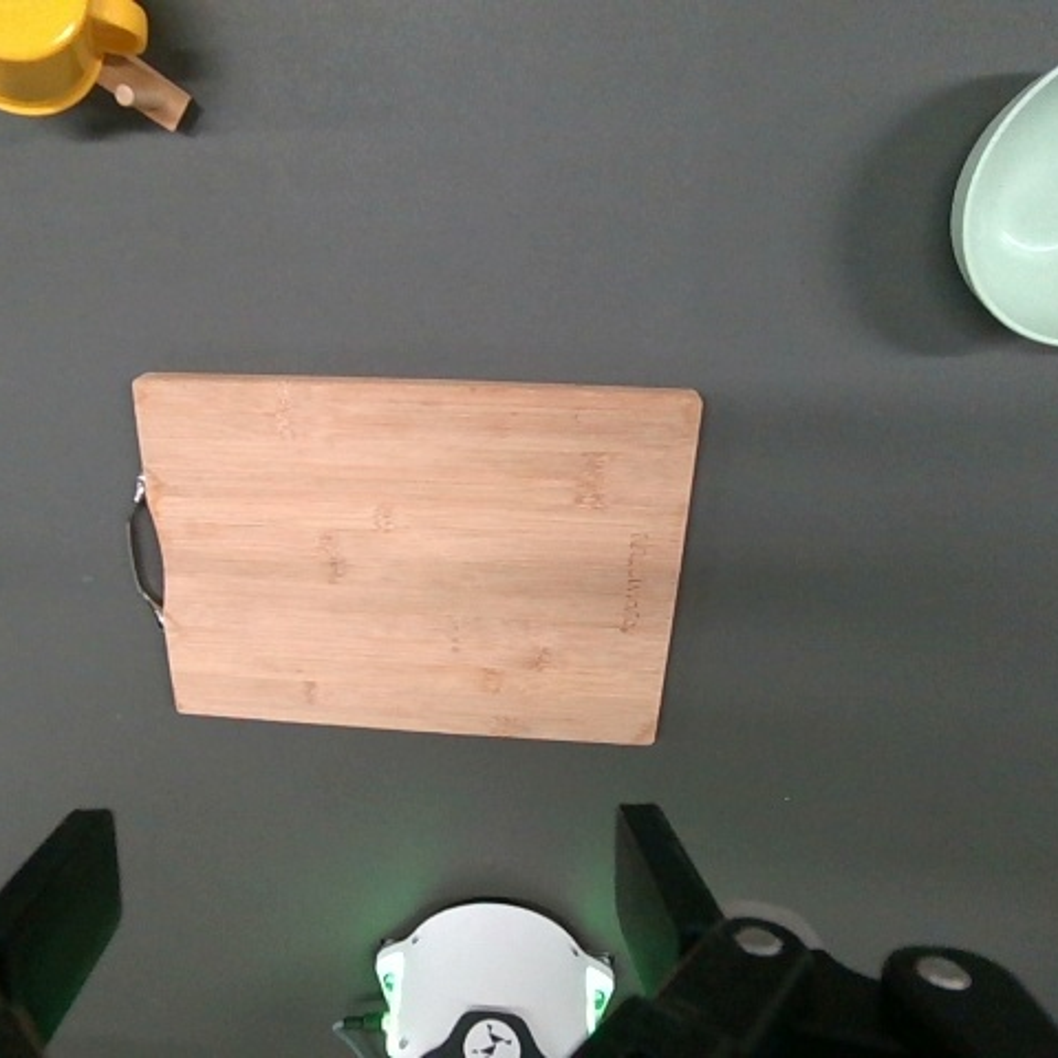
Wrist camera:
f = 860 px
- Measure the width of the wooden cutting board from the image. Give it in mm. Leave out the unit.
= 324
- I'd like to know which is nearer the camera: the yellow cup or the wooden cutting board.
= yellow cup
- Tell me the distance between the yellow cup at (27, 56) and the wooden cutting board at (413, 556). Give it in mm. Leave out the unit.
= 320
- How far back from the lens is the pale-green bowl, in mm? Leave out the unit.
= 425
